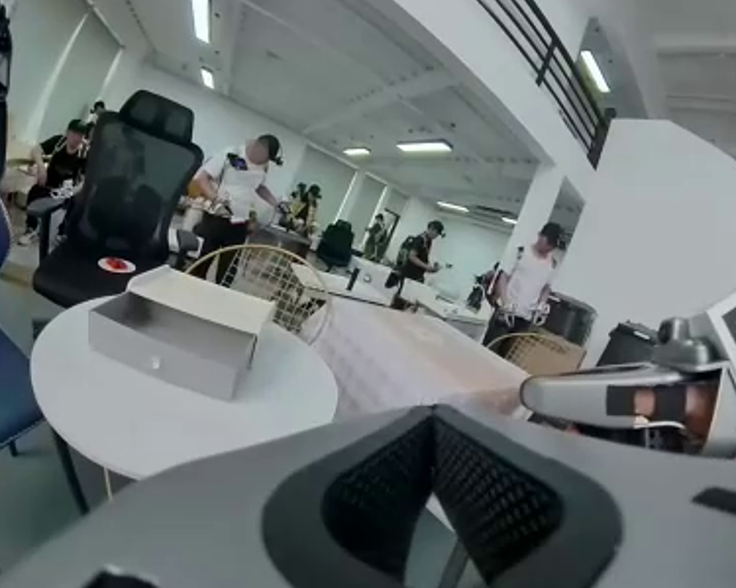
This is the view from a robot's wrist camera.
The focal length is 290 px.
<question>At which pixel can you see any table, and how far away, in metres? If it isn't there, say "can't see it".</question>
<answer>(201, 412), 0.4 m</answer>
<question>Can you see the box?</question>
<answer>Yes.</answer>
